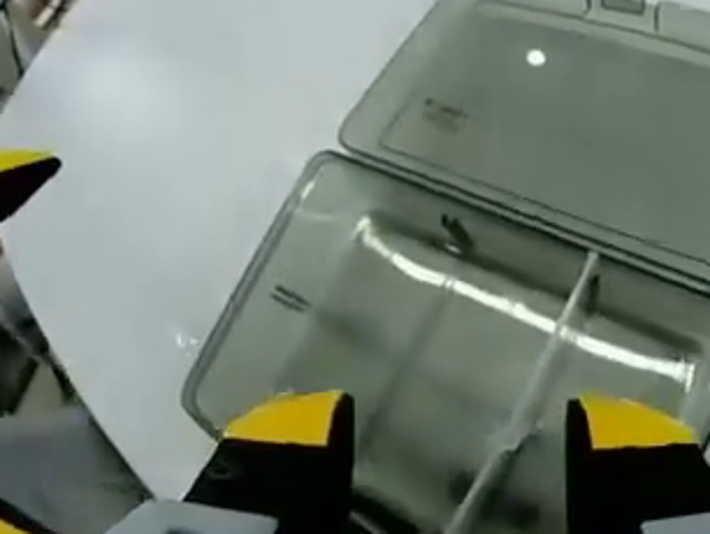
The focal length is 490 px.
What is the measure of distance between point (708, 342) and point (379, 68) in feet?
0.669

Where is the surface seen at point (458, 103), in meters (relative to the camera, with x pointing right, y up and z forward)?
(0.040, 0.064, 0.183)

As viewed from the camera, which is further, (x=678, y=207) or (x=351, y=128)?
(x=351, y=128)

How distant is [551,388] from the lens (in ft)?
0.531

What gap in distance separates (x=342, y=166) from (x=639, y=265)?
0.112m

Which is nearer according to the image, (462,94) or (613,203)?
(613,203)

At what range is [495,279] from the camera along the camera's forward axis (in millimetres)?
183

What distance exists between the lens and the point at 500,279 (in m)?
0.182

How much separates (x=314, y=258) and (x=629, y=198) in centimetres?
12.3

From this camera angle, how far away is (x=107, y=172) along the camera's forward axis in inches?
13.15

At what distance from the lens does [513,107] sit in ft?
0.565

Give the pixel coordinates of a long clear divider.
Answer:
(530, 291)

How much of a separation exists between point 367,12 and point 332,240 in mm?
151

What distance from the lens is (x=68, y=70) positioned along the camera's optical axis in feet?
1.491

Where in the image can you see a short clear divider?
(518, 414)

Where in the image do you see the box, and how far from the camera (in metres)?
[277, 286], 0.189 metres

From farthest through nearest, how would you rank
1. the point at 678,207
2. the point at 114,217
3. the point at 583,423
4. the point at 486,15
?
the point at 114,217 > the point at 486,15 > the point at 678,207 > the point at 583,423

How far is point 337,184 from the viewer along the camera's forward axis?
188 millimetres

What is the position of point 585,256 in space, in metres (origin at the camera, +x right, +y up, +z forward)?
(0.068, 0.002, 0.135)

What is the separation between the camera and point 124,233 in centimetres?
29.9
